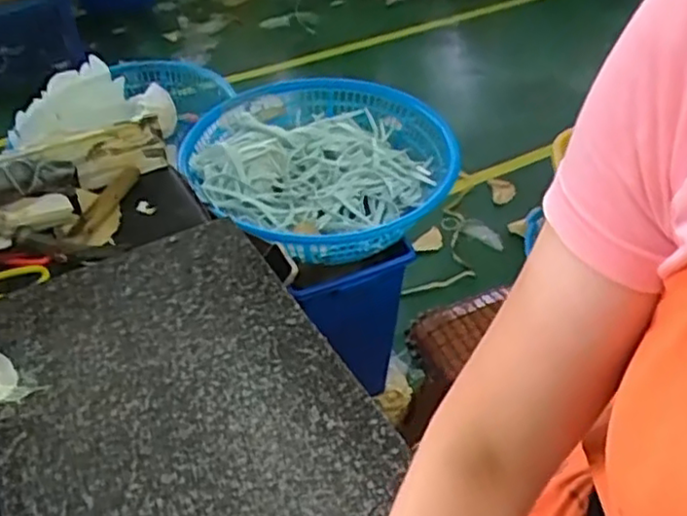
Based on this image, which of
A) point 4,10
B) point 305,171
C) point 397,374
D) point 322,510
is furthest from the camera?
point 4,10

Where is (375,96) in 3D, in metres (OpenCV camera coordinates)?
(0.062, -0.315, 1.327)

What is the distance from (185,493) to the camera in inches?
24.45

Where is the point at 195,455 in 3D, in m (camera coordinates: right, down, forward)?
(-0.142, 0.189, 0.650)

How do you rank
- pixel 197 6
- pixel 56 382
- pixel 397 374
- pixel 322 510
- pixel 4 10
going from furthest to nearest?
pixel 197 6 → pixel 4 10 → pixel 397 374 → pixel 56 382 → pixel 322 510

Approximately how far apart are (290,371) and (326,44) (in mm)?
1843

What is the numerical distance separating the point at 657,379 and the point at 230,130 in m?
1.177

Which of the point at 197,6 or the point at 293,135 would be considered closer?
the point at 293,135

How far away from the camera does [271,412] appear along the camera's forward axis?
68.2cm

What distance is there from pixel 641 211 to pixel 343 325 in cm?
99.6

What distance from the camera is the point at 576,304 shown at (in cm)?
30.5

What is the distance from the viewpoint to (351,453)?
2.136 feet

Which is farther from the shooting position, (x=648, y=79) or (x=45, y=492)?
(x=45, y=492)

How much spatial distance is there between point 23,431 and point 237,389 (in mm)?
210

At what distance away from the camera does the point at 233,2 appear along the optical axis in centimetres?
219.1

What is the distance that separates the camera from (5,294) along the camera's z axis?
81.1cm

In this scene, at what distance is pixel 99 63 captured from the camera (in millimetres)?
1574

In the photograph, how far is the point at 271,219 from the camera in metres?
1.238

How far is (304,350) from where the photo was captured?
2.423ft

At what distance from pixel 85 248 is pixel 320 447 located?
0.407 m

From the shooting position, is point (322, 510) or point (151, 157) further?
point (151, 157)

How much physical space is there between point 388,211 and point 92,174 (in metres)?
0.540

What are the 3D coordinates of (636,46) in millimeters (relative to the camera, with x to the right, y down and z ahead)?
(111, -80, 257)
